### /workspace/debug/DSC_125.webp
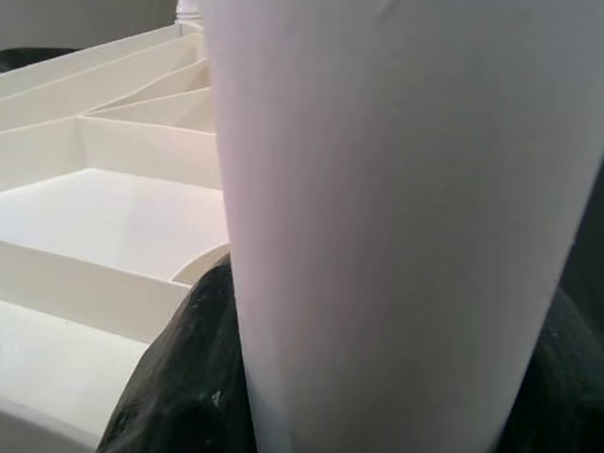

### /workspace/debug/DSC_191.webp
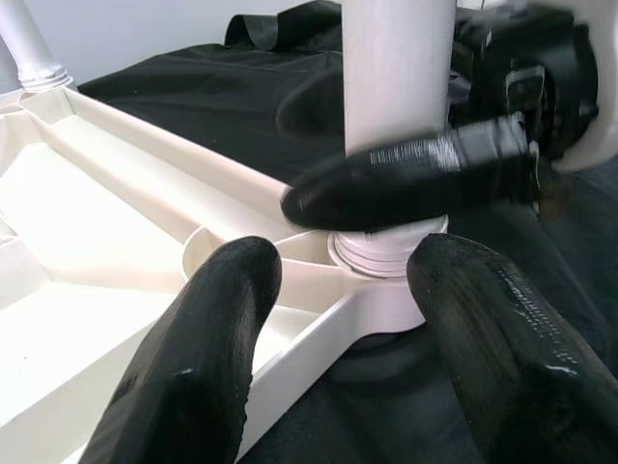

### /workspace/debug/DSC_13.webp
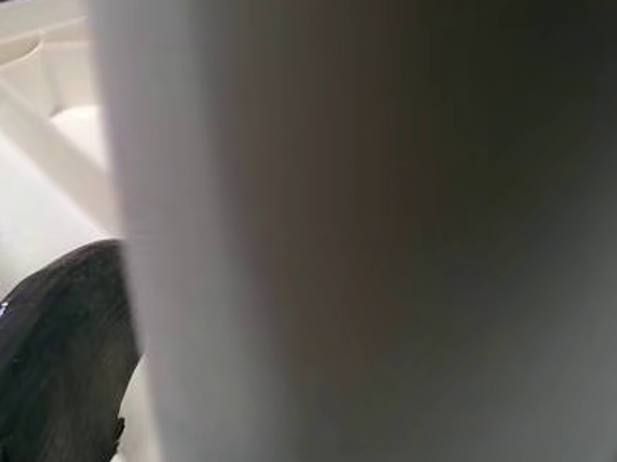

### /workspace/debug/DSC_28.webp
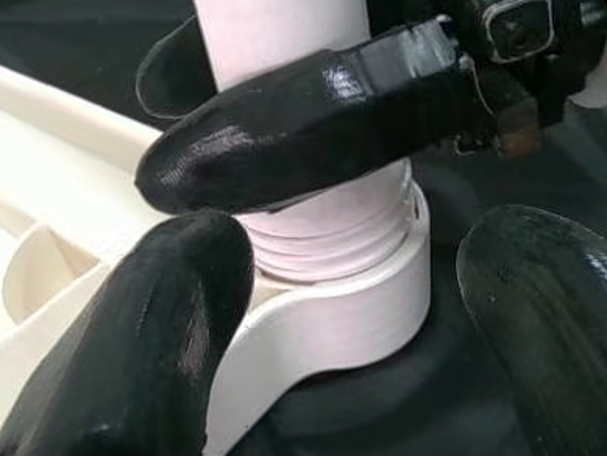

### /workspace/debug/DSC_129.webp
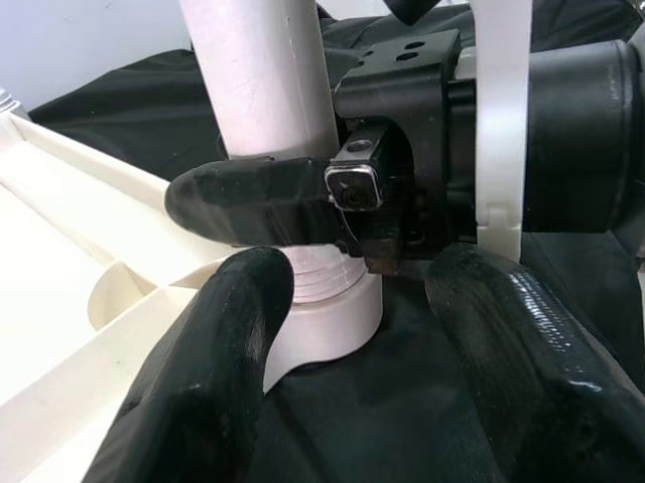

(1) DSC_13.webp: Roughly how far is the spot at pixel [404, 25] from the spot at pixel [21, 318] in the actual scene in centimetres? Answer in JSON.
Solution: {"value_cm": 5.0}
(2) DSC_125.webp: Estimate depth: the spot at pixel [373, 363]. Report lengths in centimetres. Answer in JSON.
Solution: {"value_cm": 5.3}
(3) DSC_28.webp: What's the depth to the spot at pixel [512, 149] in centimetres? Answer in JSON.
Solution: {"value_cm": 12.6}
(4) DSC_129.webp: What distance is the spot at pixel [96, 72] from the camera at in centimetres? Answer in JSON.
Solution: {"value_cm": 57.8}
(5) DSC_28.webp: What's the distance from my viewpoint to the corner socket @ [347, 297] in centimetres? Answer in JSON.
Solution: {"value_cm": 18.5}
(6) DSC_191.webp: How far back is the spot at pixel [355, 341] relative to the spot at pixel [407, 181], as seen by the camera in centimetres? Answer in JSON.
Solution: {"value_cm": 9.2}
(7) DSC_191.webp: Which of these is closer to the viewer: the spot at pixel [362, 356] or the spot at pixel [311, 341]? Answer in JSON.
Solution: {"value": "spot at pixel [311, 341]"}
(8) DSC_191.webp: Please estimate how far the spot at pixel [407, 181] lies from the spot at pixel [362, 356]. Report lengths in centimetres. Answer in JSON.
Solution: {"value_cm": 11.5}
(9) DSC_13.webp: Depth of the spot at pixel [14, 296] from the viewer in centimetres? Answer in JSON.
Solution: {"value_cm": 7.1}
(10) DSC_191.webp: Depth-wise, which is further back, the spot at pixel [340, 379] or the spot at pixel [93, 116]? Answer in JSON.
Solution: {"value": "spot at pixel [93, 116]"}
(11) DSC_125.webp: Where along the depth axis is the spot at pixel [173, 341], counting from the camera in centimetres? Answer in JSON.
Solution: {"value_cm": 6.4}
